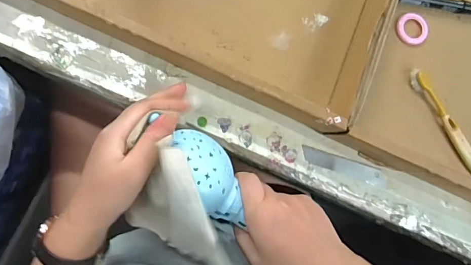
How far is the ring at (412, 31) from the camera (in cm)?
44.5
